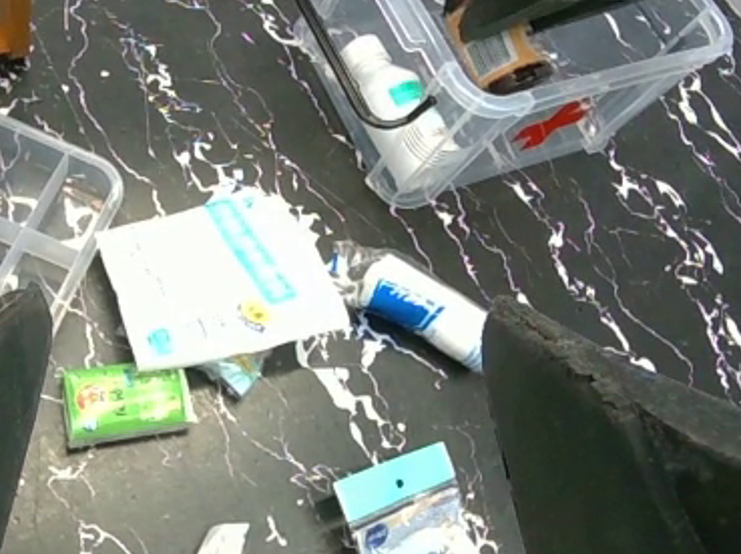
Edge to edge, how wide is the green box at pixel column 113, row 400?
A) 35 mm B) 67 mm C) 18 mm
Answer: A) 35 mm
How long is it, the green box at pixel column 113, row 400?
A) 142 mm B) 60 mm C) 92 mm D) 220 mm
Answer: B) 60 mm
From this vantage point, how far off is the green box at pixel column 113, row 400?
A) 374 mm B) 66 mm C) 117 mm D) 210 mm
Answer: A) 374 mm
